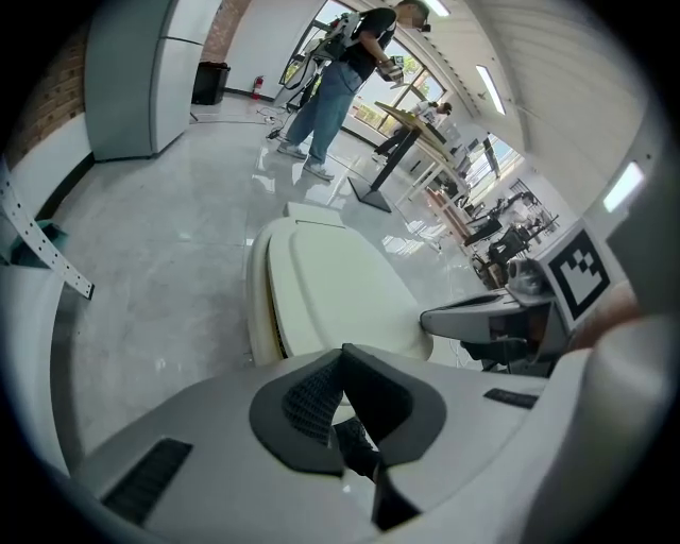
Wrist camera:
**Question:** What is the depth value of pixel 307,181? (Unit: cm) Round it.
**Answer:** Roughly 104 centimetres.

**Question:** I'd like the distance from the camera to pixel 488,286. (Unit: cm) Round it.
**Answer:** I'd estimate 239 centimetres.

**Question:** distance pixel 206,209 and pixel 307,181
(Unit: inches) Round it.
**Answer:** Approximately 28 inches.

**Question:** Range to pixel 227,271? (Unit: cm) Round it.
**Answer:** Maybe 50 centimetres.

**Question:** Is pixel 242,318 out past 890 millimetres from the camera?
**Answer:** Nope

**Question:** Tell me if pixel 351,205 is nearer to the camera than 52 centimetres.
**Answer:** Nope

